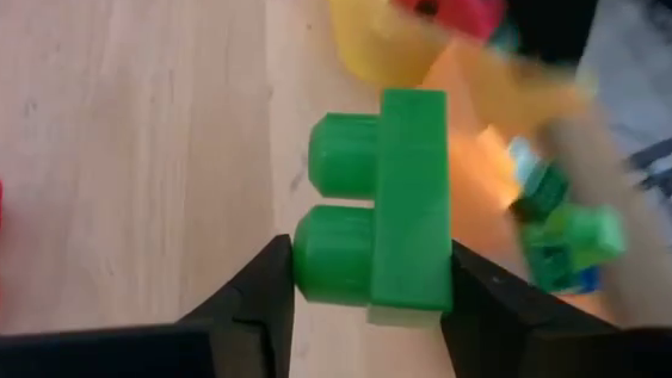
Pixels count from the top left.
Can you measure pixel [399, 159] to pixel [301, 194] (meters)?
0.126 m
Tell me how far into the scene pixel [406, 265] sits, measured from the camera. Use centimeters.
9.2 cm
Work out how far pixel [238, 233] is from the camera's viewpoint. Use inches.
7.7 in
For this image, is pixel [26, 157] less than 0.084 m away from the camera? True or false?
False
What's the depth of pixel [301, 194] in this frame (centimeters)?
22.5 cm
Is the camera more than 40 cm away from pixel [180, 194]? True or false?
False
